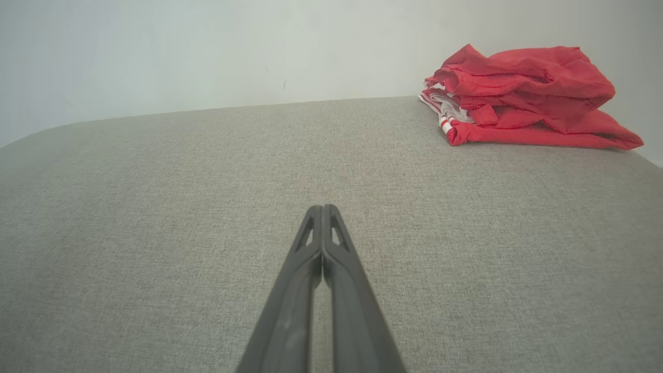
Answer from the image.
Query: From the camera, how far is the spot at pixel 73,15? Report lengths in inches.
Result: 19.8 inches
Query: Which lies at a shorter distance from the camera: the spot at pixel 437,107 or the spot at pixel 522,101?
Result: The spot at pixel 522,101
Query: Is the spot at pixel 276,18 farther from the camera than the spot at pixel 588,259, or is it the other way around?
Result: The spot at pixel 276,18
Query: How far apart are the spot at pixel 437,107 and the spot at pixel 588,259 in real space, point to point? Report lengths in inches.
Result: 10.3 inches
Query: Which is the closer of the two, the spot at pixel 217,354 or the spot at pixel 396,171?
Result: The spot at pixel 217,354
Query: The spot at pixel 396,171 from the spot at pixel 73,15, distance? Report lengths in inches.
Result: 30.3 inches
